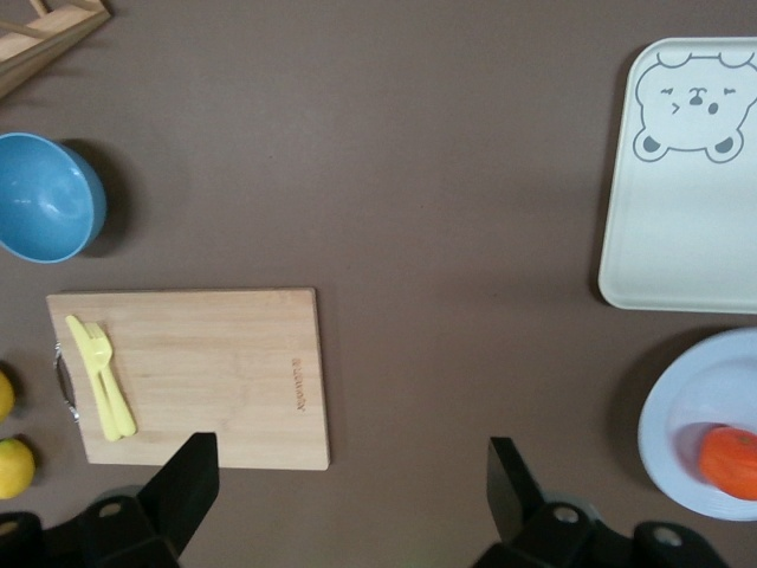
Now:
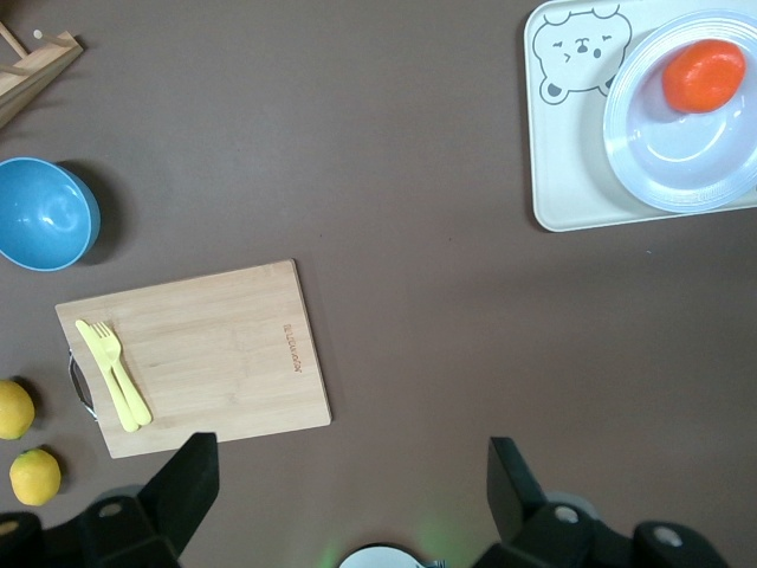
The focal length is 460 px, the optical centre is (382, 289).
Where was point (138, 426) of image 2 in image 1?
[121, 436]
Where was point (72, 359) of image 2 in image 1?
[59, 354]
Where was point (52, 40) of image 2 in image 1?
[75, 2]
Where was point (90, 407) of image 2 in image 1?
[72, 407]
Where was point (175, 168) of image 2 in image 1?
[197, 166]
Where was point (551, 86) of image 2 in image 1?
[649, 140]
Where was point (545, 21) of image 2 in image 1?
[658, 61]
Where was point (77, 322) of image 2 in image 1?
[68, 317]
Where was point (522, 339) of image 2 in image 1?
[556, 416]
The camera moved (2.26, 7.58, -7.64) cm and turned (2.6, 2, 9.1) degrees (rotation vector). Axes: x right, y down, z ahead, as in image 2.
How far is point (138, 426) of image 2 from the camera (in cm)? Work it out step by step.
Match in image 1: (121, 436)
Lens distortion: small
With the camera's turn undone = (121, 436) rotated by (-2.6, -2, -9.1) degrees = (124, 505)
Shift in y = 505 - 426 = 79 px
Pixels from centre = 505 - 289 = 216 px
Depth = (focal length × move down - pixels from centre × move ahead) / shift = (460 × 7.58 - 216 × (-7.64)) / 79 = (3486.8 - (-1650.24)) / 79 = 5137.04 / 79 = 65.0 cm
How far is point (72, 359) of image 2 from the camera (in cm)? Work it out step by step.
Match in image 1: (59, 354)
Lens distortion: small
With the camera's turn undone = (59, 354) rotated by (-2.6, -2, -9.1) degrees = (48, 431)
Shift in y = 431 - 359 = 72 px
Pixels from centre = 431 - 289 = 142 px
Depth = (focal length × move down - pixels from centre × move ahead) / shift = (460 × 7.58 - 142 × (-7.64)) / 72 = (3486.8 - (-1084.88)) / 72 = 4571.68 / 72 = 63.5 cm
